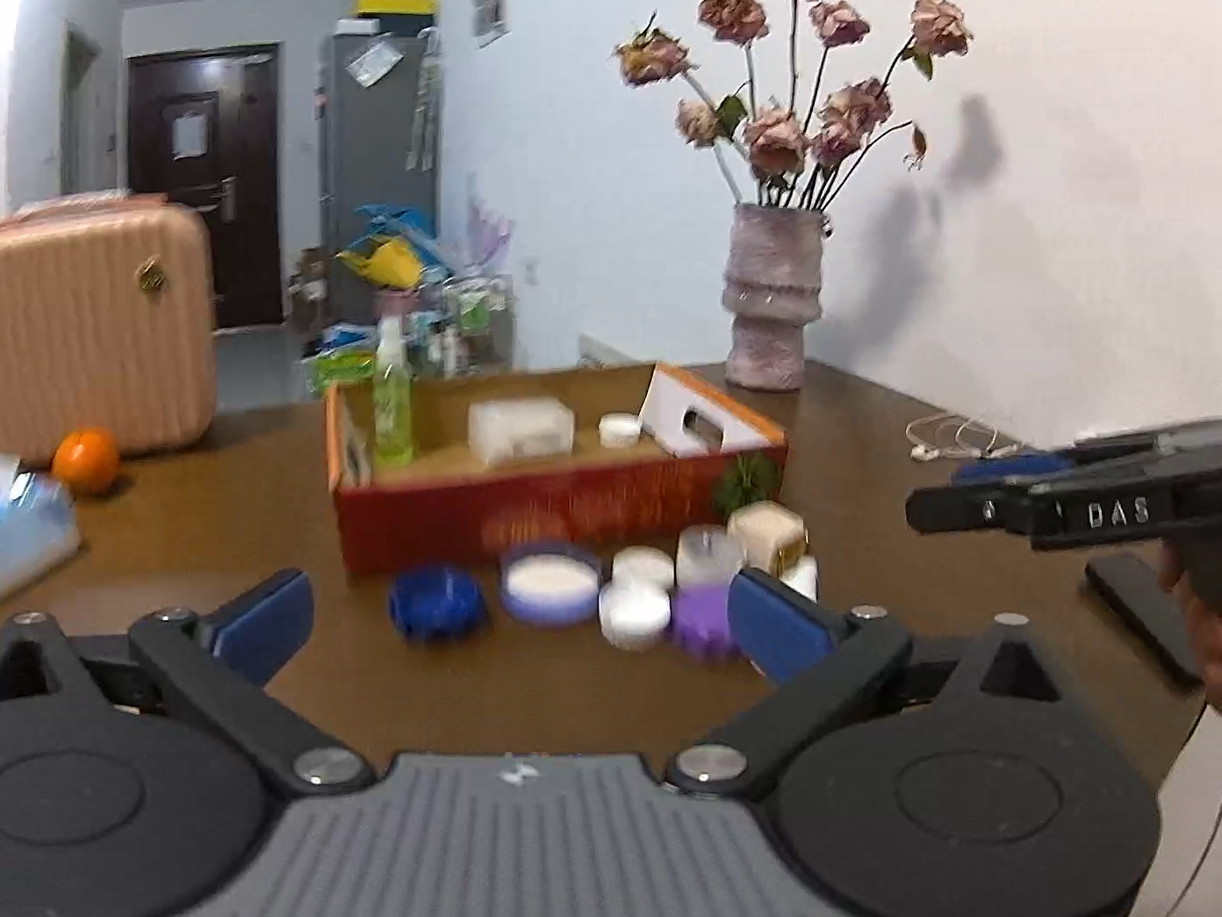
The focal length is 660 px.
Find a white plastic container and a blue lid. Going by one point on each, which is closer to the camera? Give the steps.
White plastic container: pixel (521, 426), depth ≈ 57.8 cm
Blue lid: pixel (435, 600), depth ≈ 36.0 cm
Comparison: 36.0 < 57.8
Closer: blue lid
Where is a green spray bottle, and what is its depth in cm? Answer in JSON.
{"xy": [392, 405], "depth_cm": 56.0}
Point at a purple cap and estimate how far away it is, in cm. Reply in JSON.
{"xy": [701, 612], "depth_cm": 35.1}
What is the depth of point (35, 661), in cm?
7.3
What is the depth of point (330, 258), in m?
3.085
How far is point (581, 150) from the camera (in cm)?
169.3
